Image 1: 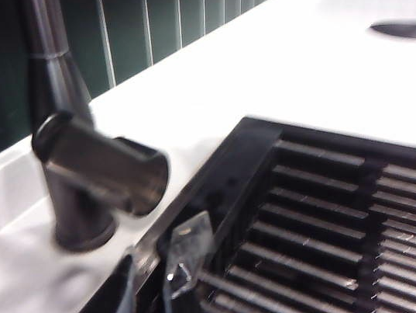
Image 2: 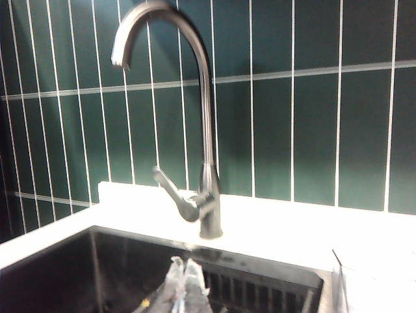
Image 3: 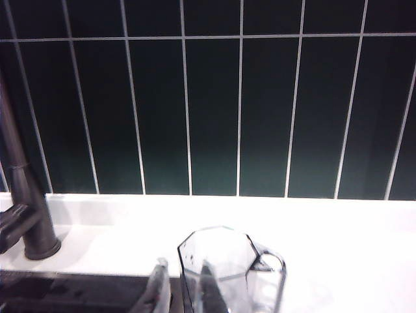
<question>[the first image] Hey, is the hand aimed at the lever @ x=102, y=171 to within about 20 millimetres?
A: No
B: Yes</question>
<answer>A</answer>
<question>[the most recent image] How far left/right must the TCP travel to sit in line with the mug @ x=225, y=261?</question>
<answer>19 millimetres right</answer>
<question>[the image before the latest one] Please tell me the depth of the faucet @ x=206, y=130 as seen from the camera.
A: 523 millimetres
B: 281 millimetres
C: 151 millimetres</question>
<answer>A</answer>
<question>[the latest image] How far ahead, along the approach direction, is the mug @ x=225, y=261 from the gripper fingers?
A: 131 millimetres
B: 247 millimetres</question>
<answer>A</answer>
